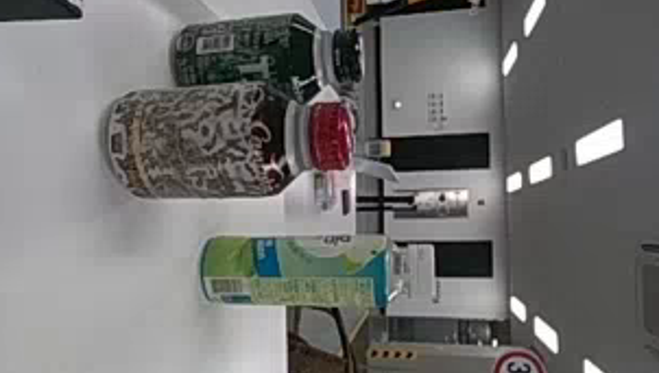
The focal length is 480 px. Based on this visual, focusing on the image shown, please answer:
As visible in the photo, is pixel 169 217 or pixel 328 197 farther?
pixel 328 197

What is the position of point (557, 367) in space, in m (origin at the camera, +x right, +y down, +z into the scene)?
(2.266, 1.808, 4.682)

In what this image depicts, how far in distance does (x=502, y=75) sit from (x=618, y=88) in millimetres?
3022

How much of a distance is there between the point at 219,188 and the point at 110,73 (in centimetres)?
9.1

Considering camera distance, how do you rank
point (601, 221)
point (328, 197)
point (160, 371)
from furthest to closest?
point (601, 221) → point (328, 197) → point (160, 371)

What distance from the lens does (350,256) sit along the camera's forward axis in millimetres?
341

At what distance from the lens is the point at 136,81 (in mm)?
289

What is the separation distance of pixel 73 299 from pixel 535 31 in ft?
19.739

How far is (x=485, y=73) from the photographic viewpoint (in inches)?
256.88

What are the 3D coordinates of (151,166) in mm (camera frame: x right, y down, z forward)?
(-95, -10, 251)

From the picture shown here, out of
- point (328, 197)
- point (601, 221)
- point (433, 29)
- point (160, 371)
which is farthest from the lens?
point (433, 29)

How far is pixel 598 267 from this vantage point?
12.787ft

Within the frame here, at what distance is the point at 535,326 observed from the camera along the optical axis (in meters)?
5.418

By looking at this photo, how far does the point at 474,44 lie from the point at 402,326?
159.60 inches

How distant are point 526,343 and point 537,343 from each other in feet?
1.803

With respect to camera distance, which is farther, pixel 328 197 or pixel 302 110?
pixel 328 197

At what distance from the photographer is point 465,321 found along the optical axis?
21.741 feet

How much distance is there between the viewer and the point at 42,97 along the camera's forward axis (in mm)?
213

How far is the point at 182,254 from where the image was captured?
333mm

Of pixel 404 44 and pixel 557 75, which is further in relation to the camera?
pixel 404 44

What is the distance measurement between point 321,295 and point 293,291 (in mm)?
22

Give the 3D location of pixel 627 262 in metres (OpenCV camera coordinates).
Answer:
(2.148, 0.554, 3.433)

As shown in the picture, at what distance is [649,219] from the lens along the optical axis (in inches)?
125.09
